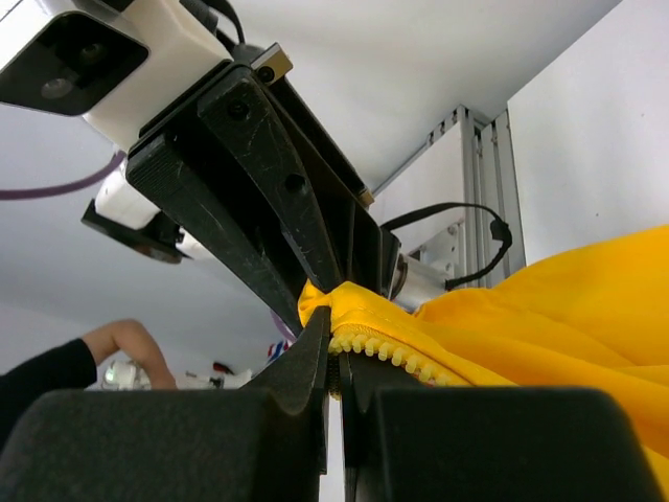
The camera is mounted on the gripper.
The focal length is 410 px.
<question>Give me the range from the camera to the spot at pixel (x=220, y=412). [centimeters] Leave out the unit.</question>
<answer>3.7</answer>
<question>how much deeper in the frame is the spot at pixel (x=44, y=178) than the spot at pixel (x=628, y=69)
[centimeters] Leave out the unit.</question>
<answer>63.1</answer>
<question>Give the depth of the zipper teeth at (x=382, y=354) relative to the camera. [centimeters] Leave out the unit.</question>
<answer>9.6</answer>
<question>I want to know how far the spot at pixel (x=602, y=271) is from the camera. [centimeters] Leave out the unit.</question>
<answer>29.1</answer>
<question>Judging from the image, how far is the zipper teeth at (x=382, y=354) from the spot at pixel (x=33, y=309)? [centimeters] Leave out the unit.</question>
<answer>239.7</answer>
